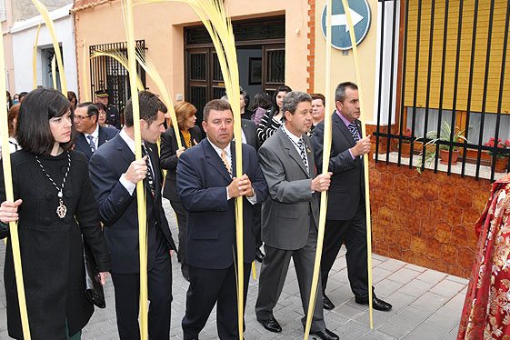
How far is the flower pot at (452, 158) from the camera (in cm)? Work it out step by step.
Endpoints: (440, 156), (458, 156)
Physical span ≈ 18.4 cm
Span in the image = 458 - 440 = 18 px
Focal length ≈ 460 px
Distance from the camera = focal length * physical span / span in the image = 460 * 18.4 / 18 = 470.2 cm
